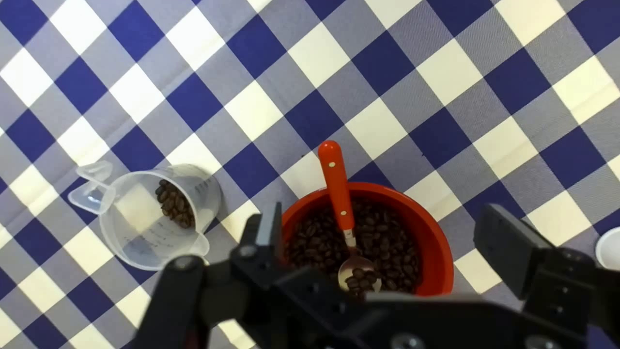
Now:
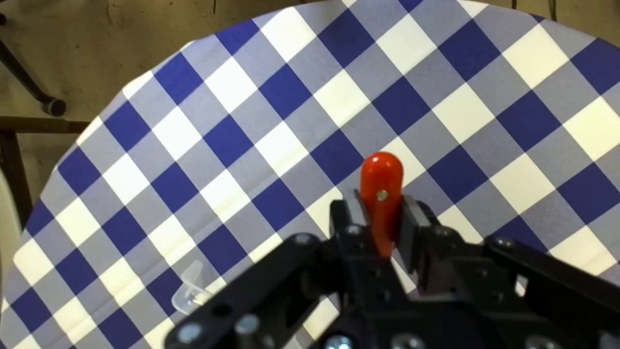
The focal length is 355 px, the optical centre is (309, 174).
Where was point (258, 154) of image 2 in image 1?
[169, 46]
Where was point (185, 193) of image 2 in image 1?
[93, 92]
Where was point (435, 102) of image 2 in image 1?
out of view
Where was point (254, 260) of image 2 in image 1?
[172, 163]
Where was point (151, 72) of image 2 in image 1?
out of view
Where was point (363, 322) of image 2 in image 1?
on the gripper
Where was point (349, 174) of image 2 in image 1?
[269, 66]
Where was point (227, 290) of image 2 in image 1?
on the gripper
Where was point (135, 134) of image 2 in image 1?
[30, 23]
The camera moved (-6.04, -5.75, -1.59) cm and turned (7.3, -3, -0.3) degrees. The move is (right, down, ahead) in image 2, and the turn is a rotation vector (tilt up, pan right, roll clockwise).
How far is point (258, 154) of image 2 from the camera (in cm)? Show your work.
Match in image 1: (169, 46)
Lens distortion: small
Corrected for the turn = (169, 46) rotated by (-7.3, 3, 0.3) degrees = (195, 96)
Disparity in x = 195 - 258 = -63 px
Pixels from centre = 195 - 309 = -114 px
Depth = (focal length · move right - pixels from centre · move ahead) / disparity = (355 · (-6.04) - (-114) · (-1.59)) / (-63) = (-2144.2 - 181.26) / (-63) = -2325.46 / (-63) = 36.9 cm
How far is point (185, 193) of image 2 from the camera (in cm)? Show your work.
Match in image 1: (93, 92)
Lens distortion: small
Corrected for the turn = (93, 92) rotated by (-7.3, 3, 0.3) degrees = (122, 139)
Disparity in x = 122 - 185 = -63 px
Pixels from centre = 122 - 309 = -187 px
Depth = (focal length · move right - pixels from centre · move ahead) / disparity = (355 · (-6.04) - (-187) · (-1.59)) / (-63) = (-2144.2 - 297.33) / (-63) = -2441.53 / (-63) = 38.8 cm
